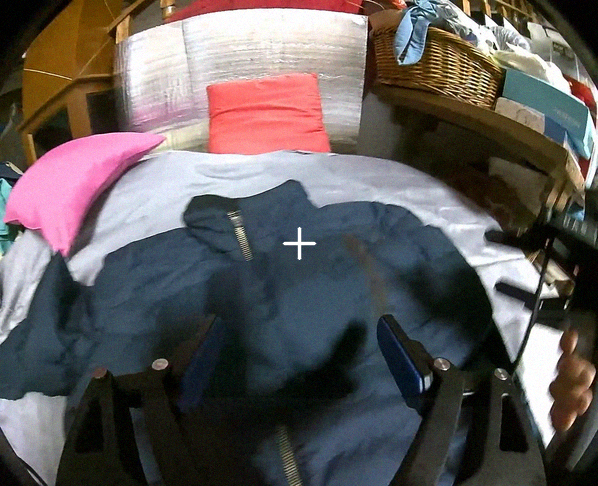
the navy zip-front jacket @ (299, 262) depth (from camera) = 240 mm
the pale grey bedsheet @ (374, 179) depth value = 471 mm
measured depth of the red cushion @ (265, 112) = 626 mm
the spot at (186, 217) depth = 265 mm
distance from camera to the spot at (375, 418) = 127 mm
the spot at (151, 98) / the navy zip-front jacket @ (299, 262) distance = 903 mm
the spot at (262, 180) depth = 453 mm
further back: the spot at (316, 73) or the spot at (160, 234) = the spot at (316, 73)
